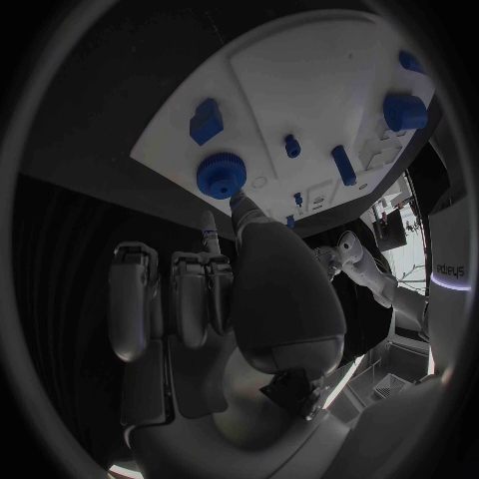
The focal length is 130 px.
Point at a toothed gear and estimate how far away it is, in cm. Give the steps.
Location: (220, 175)
Edge pixels: (221, 153), (221, 199)
Size in the image = 199 − 153 = 46 px
Actual size ≈ 4.8 cm
Distance from the camera = focal length × actual size / size in the image = 130 × 4.8 / 46 = 13.6 cm
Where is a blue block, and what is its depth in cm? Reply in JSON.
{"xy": [207, 122], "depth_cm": 7.5}
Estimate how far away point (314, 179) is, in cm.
20.0
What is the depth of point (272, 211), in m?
0.293
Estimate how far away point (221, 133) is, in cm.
11.1
